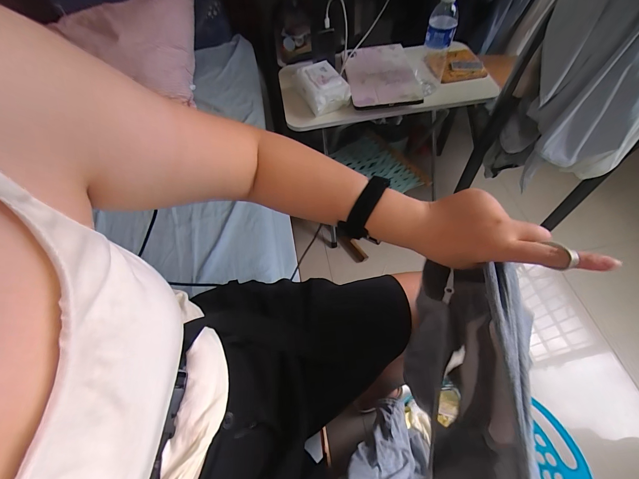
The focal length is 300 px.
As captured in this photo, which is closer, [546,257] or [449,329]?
[546,257]

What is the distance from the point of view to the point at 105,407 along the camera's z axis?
7.36 inches

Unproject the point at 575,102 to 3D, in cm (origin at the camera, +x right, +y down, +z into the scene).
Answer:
(51.6, -27.7, 60.9)

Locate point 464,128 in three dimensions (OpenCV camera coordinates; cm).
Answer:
(68.3, -52.3, 142.6)

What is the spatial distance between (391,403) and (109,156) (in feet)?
2.174

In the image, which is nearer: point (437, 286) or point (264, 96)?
point (437, 286)

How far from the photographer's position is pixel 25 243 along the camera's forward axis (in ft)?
0.512

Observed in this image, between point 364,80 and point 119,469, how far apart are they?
88.8 cm

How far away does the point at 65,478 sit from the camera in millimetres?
171

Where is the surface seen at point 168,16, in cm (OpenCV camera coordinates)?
(-43.5, -64.3, 87.0)

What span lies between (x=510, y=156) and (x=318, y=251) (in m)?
0.710

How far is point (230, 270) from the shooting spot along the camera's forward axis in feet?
2.045

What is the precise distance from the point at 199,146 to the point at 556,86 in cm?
70.7

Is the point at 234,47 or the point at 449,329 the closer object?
the point at 449,329

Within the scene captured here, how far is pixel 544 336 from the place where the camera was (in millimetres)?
1115

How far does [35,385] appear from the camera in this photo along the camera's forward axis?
16.6cm

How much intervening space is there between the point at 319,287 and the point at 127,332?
351 mm

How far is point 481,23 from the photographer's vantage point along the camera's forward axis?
1.010 meters

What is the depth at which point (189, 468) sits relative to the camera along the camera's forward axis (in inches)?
10.35

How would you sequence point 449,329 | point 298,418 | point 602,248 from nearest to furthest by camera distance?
point 298,418 → point 449,329 → point 602,248

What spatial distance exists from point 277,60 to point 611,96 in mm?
897

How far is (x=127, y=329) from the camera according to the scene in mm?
198

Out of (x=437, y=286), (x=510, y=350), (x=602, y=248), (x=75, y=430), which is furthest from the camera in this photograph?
(x=602, y=248)
